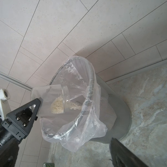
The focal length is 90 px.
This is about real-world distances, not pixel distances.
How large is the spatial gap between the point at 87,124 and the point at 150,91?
0.323 metres

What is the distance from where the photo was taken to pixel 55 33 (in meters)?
0.358

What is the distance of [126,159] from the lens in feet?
0.241

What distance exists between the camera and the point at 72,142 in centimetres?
23.8

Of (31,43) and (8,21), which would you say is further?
(31,43)

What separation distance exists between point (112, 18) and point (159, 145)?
15.67 inches

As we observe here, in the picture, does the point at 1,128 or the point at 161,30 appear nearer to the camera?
the point at 1,128

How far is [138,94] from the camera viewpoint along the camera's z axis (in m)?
0.444

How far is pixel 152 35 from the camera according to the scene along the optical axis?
385mm

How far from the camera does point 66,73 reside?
38.1 cm

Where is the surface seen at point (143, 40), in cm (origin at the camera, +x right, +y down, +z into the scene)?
(20.6, -14.2, 39.7)

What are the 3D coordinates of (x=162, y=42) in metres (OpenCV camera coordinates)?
(0.264, -0.131, 0.404)

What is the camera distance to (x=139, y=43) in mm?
405

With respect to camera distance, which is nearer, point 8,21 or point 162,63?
point 8,21

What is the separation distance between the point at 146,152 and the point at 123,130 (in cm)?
8.1

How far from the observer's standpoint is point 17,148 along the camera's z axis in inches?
3.08

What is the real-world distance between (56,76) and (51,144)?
0.552 metres
